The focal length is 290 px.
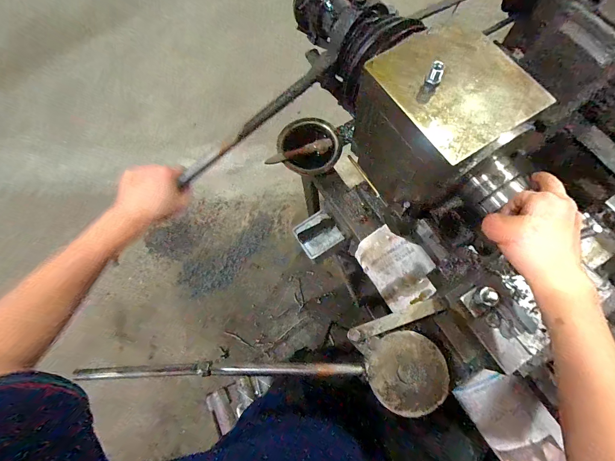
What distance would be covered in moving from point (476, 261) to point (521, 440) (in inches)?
12.31

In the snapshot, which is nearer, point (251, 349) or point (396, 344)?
point (396, 344)

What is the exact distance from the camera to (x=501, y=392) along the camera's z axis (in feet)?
1.55

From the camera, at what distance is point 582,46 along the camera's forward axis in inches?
16.61

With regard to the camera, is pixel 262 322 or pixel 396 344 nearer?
pixel 396 344

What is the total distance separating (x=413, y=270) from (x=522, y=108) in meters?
0.31

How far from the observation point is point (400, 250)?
1.835 ft

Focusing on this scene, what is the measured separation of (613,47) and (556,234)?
14.07 inches

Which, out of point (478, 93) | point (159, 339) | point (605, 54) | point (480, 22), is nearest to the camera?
point (478, 93)

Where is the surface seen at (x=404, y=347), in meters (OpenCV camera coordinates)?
(0.128, 0.154, 0.376)

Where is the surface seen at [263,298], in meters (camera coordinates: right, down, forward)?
(-0.200, 0.309, 1.318)

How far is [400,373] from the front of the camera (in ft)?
1.21

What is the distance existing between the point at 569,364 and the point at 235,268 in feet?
4.09

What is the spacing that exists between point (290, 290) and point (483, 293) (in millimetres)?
1052

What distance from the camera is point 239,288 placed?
1338 millimetres

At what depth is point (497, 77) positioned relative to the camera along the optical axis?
0.35m

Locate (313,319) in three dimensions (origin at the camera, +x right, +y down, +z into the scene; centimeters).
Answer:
(2.7, 38.6, 125.2)

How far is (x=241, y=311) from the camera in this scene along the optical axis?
4.297ft

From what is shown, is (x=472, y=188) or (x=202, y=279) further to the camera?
(x=202, y=279)

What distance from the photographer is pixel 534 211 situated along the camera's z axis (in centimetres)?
28.6

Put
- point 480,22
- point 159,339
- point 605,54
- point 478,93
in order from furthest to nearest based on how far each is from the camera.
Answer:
point 159,339 → point 480,22 → point 605,54 → point 478,93

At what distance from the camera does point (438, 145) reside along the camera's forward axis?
0.32m

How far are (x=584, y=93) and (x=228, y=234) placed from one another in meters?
1.30
